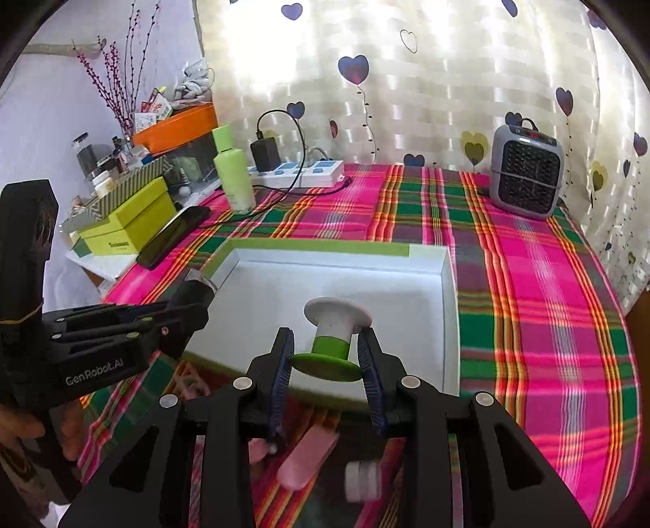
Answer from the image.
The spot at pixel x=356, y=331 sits 12 cm from the camera.
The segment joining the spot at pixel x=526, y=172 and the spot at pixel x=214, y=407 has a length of 40 cm.
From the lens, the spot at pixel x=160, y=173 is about 44 cm away.
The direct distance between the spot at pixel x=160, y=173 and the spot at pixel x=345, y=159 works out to 42 cm.
